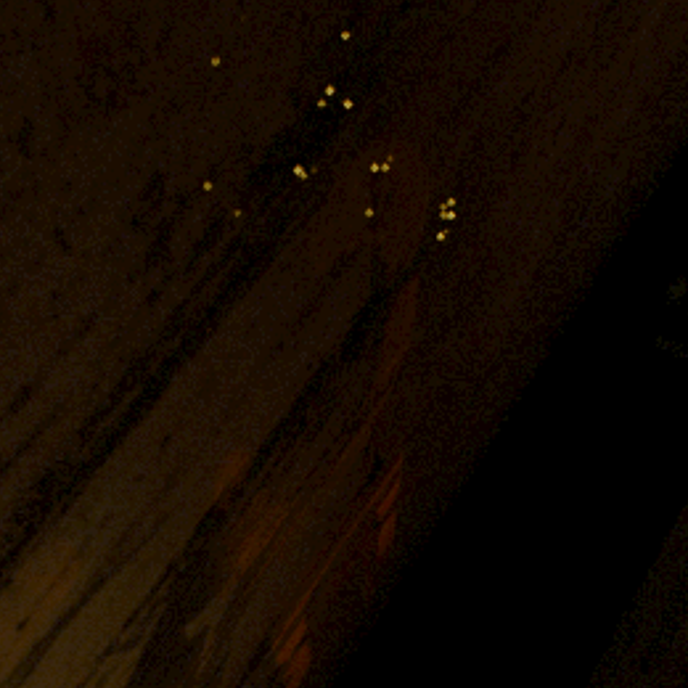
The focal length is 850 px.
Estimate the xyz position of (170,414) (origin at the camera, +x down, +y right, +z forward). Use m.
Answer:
(0.06, -0.13, 0.64)

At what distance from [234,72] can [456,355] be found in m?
0.96

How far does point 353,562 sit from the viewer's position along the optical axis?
4.88 feet

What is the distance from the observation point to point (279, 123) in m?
0.60

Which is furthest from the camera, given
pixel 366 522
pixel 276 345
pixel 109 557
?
pixel 366 522

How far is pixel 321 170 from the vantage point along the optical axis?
69 centimetres

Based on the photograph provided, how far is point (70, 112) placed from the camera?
0.42 metres

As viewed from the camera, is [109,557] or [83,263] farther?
[109,557]

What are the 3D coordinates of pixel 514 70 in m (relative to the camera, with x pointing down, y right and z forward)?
(-0.29, 0.18, 1.02)

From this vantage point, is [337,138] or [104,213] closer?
[104,213]

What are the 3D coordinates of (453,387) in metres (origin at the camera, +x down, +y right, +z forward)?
(0.09, 0.19, 1.54)

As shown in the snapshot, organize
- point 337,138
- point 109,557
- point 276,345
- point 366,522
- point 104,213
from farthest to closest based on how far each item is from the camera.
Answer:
point 366,522, point 276,345, point 337,138, point 109,557, point 104,213

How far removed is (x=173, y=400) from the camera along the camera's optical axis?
630 mm

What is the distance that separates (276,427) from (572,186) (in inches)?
38.4

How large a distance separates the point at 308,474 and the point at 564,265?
3.77 ft

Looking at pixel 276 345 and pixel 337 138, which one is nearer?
pixel 337 138

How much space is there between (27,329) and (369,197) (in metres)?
0.42

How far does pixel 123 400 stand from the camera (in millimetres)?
566

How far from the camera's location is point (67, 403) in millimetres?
509

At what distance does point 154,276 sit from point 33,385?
11 centimetres

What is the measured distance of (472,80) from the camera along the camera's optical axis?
91cm

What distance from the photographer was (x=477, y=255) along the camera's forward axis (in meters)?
1.25
